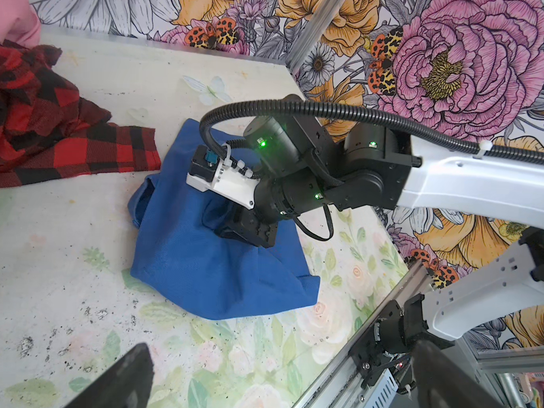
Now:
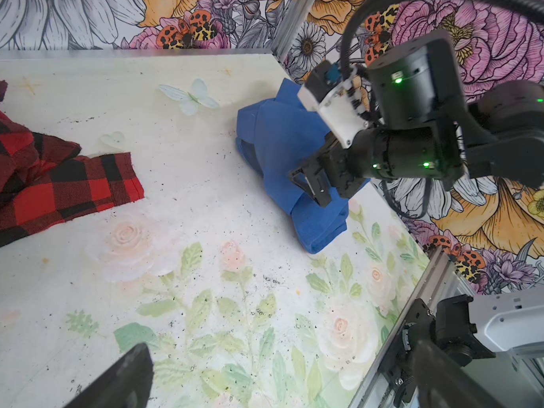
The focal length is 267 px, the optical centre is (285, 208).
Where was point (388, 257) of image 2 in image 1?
[370, 259]
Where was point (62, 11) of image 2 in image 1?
[110, 1]
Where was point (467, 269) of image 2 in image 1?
[443, 283]
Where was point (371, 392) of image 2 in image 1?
[339, 371]
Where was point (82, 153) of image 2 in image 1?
[112, 121]
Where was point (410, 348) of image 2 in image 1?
[380, 340]
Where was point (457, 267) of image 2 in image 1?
[434, 280]
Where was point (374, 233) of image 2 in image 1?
[359, 236]
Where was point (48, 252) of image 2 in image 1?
[74, 195]
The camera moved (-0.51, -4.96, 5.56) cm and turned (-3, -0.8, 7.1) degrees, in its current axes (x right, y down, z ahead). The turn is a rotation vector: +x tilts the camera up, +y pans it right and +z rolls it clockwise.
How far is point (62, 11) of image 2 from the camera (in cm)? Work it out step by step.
Match in image 1: (110, 1)
Lens distortion: small, but non-square pixels can throw off triangulation
Depth by eye ≈ 43.8 cm
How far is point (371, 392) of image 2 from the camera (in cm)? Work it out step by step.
Match in image 1: (339, 371)
Lens distortion: small, but non-square pixels can throw off triangulation
Depth by eye ≈ 44.0 cm
